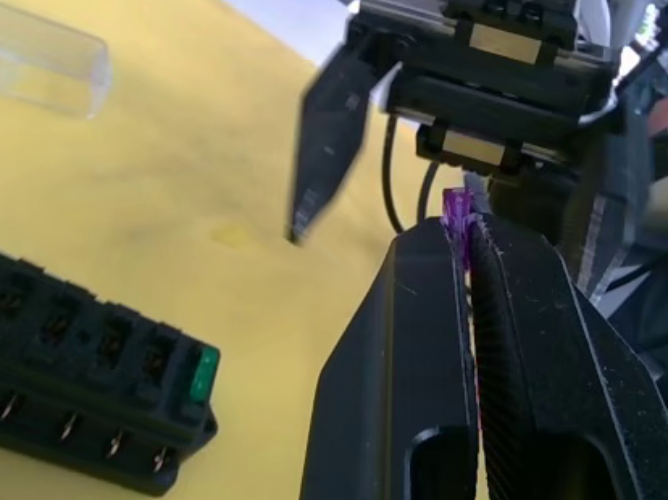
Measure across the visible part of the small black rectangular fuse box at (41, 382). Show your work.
Actual size: about 5.0 cm
Endpoints: (18, 451), (74, 285)
Apparent size = sqrt((74 - 18)^2 + (451 - 285)^2) = 175 px
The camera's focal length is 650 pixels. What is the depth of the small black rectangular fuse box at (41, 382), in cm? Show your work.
Distance = focal length * actual size / apparent size = 650 * 5.0 / 175 = 18.6 cm
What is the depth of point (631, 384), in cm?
6.4
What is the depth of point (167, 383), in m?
0.203
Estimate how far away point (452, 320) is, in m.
0.068
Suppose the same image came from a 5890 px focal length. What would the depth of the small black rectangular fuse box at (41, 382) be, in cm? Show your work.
Distance = focal length * actual size / apparent size = 5890 * 5.0 / 175 = 168.3 cm
